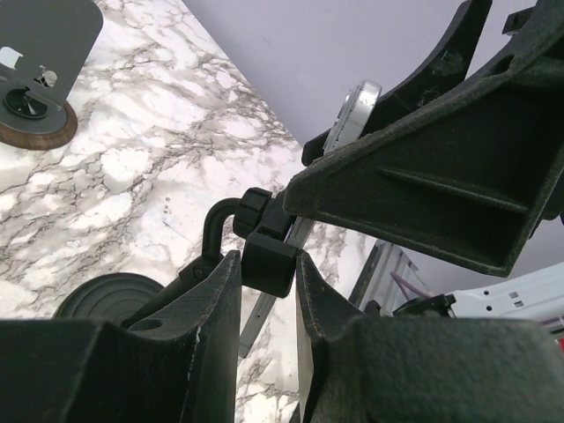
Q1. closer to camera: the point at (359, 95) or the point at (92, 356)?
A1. The point at (92, 356)

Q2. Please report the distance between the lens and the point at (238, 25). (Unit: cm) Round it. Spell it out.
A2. Seventy-one centimetres

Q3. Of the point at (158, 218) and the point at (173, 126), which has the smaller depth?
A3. The point at (158, 218)

